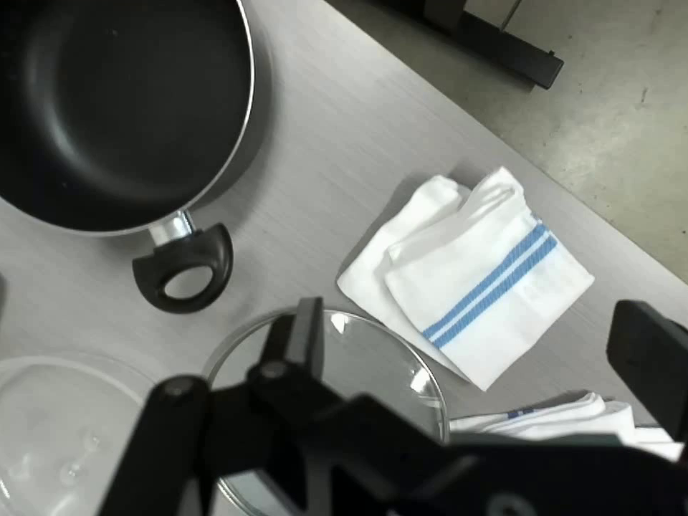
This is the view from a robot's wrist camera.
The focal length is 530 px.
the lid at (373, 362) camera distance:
0.507 m
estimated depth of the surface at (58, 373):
0.552 m
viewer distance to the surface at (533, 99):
1.324 m
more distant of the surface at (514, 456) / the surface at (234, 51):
the surface at (234, 51)
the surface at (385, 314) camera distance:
0.490 m
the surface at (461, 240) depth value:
0.431 m
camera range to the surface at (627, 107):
1.296 m
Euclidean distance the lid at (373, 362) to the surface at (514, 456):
0.421 m
